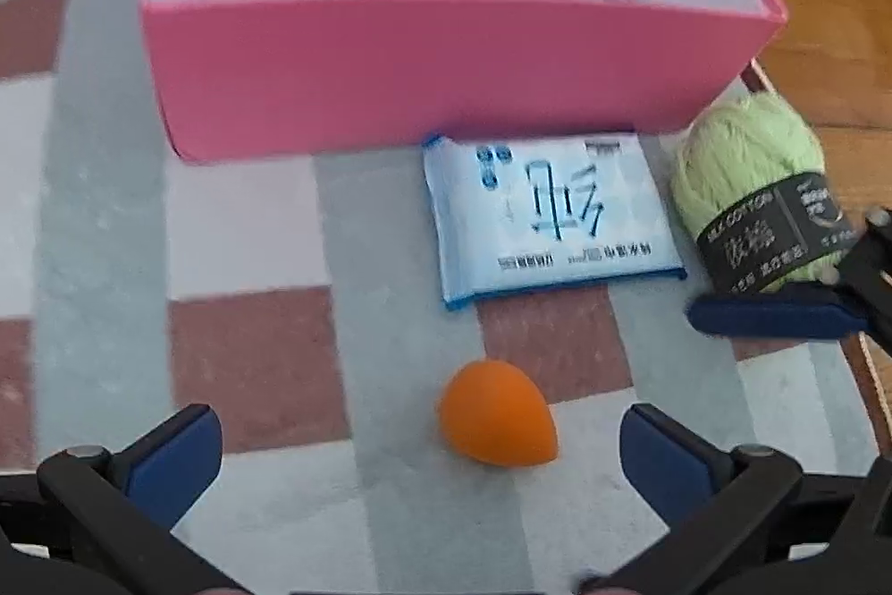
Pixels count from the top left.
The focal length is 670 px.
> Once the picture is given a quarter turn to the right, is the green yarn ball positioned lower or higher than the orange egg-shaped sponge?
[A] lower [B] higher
[A] lower
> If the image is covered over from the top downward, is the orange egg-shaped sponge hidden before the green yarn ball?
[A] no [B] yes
[A] no
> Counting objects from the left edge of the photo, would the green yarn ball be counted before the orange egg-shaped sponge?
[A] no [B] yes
[A] no
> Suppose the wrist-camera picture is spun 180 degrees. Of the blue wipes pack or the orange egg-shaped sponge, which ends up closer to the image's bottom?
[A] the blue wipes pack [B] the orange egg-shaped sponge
[A] the blue wipes pack
